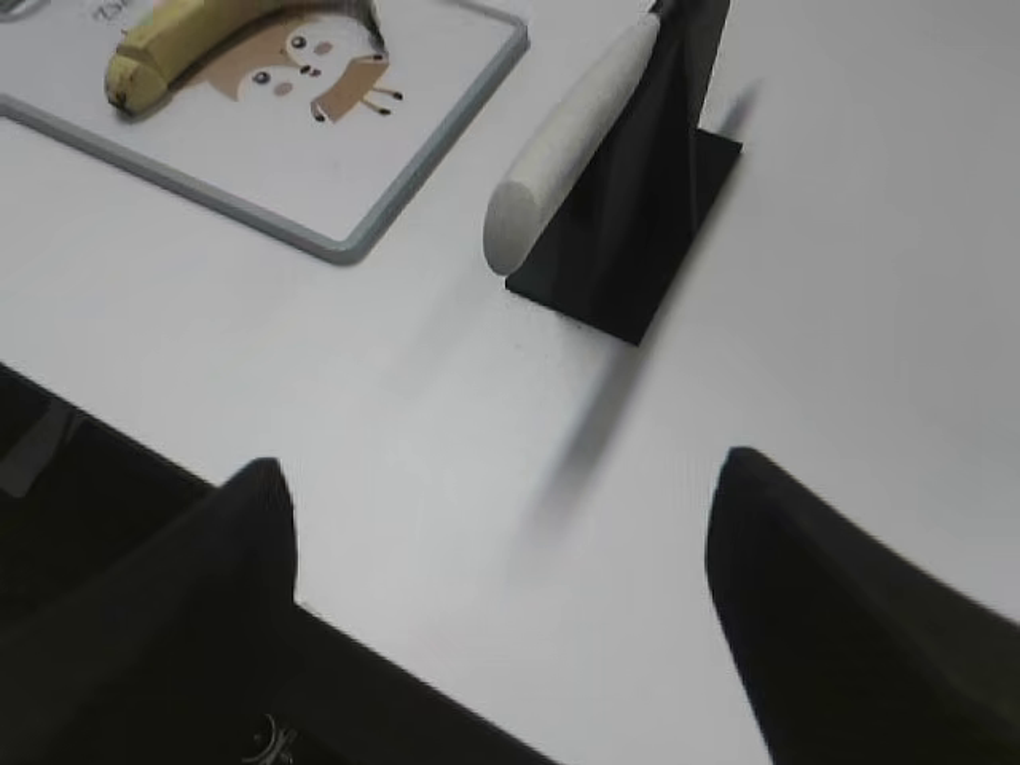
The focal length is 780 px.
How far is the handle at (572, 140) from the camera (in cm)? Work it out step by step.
Actual span: about 2.0 cm
Edge pixels: (544, 121), (593, 154)
Apparent span = sqrt((593 - 544)^2 + (154 - 121)^2) = 59 px
Depth = focal length * actual span / apparent span = 780 * 2.0 / 59 = 26.4 cm
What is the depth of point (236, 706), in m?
0.10
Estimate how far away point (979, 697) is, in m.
0.06
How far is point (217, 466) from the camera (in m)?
0.36
